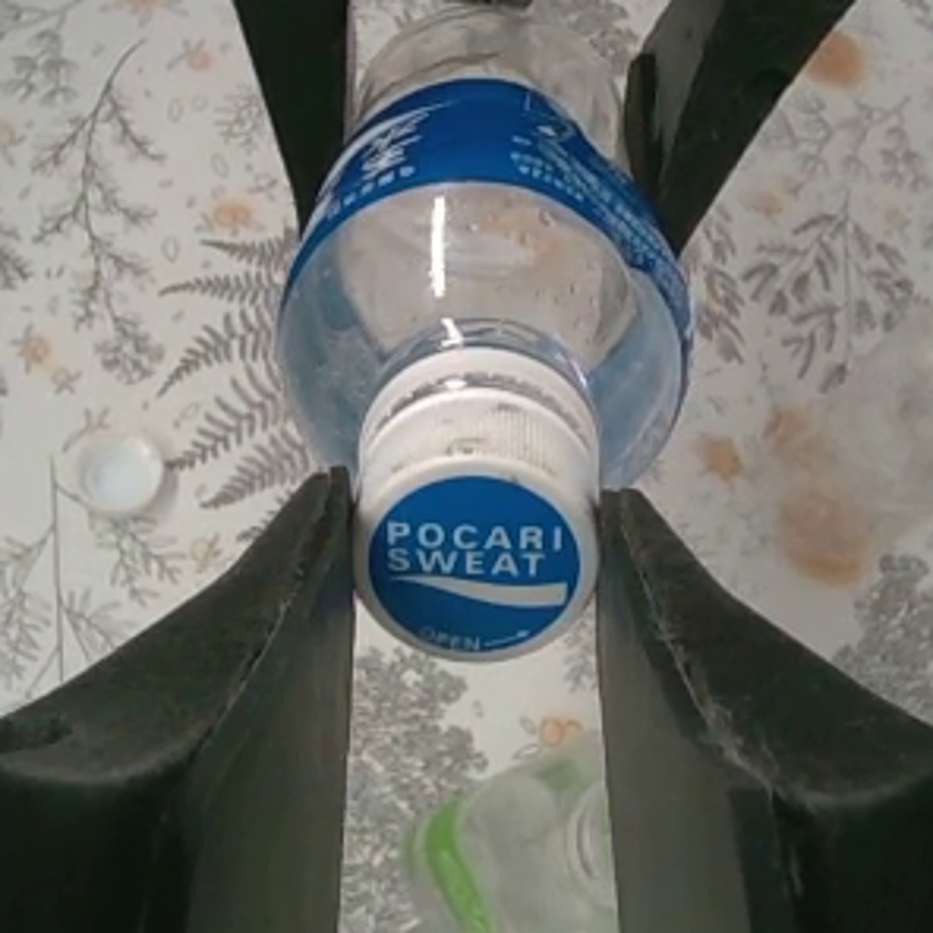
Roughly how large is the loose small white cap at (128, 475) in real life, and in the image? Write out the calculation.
True size ≈ 3.3 cm
Endpoints: (70, 475), (165, 475)
Size in pixels = 165 - 70 = 95 px
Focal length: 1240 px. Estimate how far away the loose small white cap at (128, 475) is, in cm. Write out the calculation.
Depth = focal length · true size / size in pixels = 1240 · 3.3 / 95 = 43.1 cm
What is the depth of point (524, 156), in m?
0.180
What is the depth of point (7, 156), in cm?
49.5
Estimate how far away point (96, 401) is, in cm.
46.1
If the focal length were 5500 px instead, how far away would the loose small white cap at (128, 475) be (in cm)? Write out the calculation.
Depth = focal length · true size / size in pixels = 5500 · 3.3 / 95 = 191.1 cm
